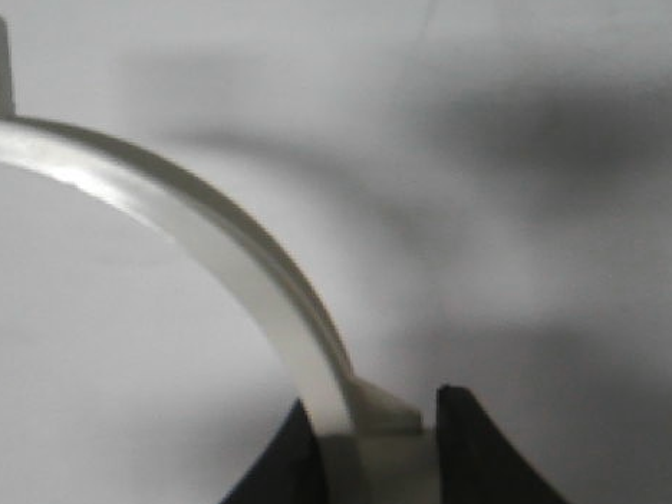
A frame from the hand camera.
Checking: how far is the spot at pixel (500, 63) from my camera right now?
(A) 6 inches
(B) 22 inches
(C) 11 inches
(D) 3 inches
A
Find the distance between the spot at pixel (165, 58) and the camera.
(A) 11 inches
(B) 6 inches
B
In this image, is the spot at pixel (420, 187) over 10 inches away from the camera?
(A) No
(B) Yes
A
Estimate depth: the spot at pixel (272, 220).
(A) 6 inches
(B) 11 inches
A
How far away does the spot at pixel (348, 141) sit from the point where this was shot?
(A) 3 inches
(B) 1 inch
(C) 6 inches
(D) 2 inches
C
